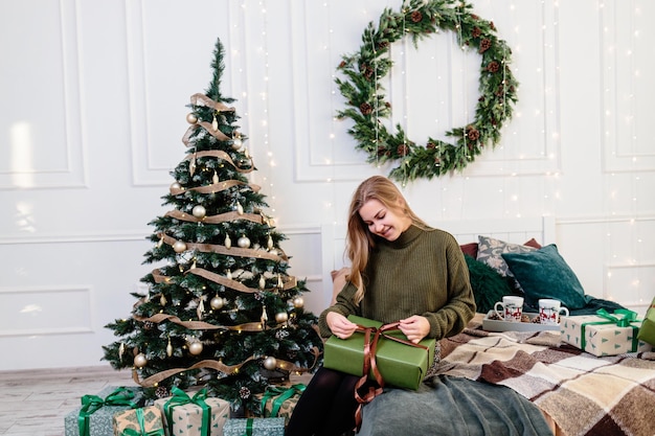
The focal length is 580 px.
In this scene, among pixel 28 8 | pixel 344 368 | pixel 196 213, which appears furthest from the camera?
pixel 28 8

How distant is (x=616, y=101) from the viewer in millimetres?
3578

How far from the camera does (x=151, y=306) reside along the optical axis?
265cm

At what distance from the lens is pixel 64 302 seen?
3338mm

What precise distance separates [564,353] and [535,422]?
56 cm

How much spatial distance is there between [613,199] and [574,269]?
50 cm

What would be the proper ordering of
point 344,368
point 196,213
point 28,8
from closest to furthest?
point 344,368
point 196,213
point 28,8

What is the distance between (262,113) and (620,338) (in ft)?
7.19

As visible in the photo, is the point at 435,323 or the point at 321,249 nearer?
the point at 435,323

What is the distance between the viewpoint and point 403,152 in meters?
3.36

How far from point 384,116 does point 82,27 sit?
5.93ft

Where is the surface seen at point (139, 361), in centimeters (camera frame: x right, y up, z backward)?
(-85, -65, -260)

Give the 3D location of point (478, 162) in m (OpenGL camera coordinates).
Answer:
(0.92, 0.34, -3.50)

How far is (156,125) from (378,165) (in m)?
1.31

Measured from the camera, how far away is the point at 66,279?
3.34m

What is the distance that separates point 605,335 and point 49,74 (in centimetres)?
312

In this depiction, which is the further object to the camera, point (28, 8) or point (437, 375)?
point (28, 8)

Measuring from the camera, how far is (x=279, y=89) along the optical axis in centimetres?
337

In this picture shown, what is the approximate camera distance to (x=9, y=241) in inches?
130

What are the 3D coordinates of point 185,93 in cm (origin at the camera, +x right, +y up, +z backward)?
(-82, 72, -334)

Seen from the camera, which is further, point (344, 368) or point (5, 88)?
point (5, 88)

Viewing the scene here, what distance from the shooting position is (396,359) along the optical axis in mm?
1769

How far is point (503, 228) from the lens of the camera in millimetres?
3434
